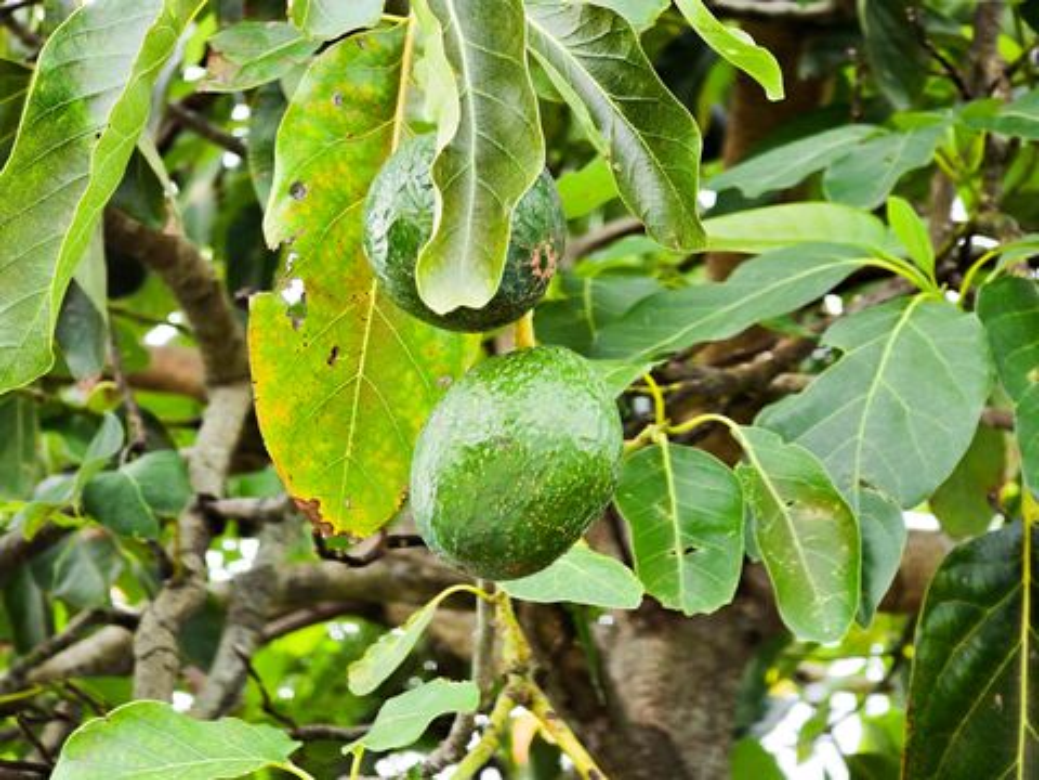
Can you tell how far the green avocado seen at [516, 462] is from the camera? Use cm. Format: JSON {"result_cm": 94.8}
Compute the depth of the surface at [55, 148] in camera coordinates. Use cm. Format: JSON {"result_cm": 98.4}
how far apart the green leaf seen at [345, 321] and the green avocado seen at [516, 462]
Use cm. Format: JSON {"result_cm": 15.2}
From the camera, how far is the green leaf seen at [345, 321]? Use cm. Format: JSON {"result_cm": 107.2}
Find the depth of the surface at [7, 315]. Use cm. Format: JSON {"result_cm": 99.2}
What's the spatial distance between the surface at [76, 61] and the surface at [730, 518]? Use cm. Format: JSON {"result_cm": 34.2}
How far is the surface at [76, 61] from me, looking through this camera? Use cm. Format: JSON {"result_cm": 98.6}
